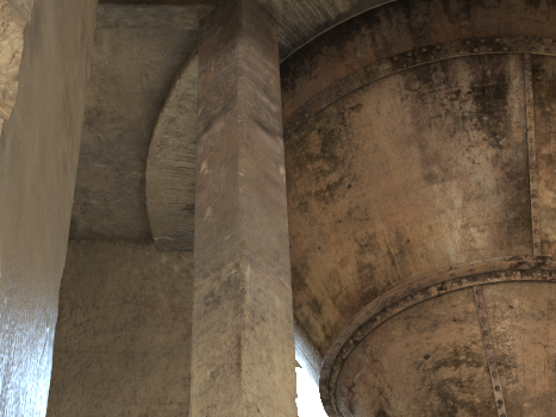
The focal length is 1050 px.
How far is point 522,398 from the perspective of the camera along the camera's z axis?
5177 mm

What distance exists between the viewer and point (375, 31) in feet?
19.6

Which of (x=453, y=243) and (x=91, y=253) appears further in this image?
(x=91, y=253)

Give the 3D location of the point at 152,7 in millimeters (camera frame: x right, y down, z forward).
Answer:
(-690, -1093, 5911)

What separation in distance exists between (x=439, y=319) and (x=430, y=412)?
482 mm

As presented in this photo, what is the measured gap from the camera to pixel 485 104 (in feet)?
18.7

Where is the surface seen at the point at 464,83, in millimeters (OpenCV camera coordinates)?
(1001, -658, 5752)

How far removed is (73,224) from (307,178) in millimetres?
2028

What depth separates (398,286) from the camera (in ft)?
18.2

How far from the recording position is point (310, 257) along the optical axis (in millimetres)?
5990

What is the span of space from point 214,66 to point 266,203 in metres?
1.06

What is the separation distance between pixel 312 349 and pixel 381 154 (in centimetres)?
123

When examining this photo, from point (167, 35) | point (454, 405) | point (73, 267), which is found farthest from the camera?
point (73, 267)

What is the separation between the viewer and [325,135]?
5.98 meters

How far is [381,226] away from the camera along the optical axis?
18.6 ft

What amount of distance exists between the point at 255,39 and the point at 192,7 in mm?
485

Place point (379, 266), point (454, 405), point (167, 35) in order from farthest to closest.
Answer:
1. point (167, 35)
2. point (379, 266)
3. point (454, 405)

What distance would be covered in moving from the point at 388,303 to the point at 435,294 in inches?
10.2

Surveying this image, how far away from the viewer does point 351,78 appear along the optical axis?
595 centimetres

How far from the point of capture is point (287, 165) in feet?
20.2

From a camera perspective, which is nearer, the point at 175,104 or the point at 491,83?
the point at 491,83

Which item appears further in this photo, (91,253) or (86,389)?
(91,253)

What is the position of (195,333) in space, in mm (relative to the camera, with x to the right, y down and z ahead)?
(-346, 524, 4377)
